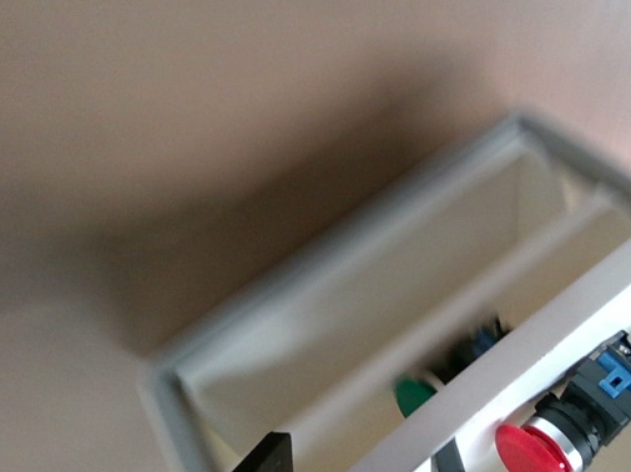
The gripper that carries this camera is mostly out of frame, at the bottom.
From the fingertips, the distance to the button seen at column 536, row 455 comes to 3 in.
